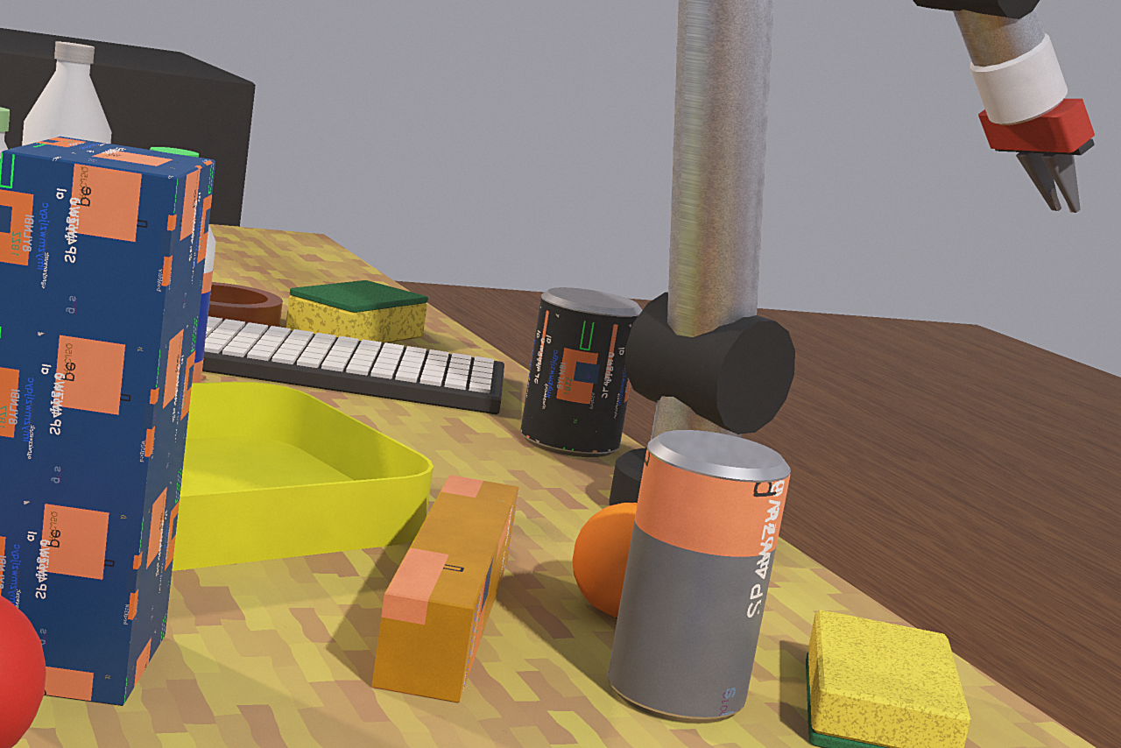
Estimate how far from the lens the can at pixel (579, 372) is. Answer in mm. 1104
Guess how far the point at (61, 648) is from the lens. Answer in mm. 637
Can you tell me whether the box at pixel (446, 590) or the point at (258, 372) is closer to the camera? box at pixel (446, 590)
Of the point at (179, 355) and the point at (150, 86), which has the smaller depth? point at (179, 355)
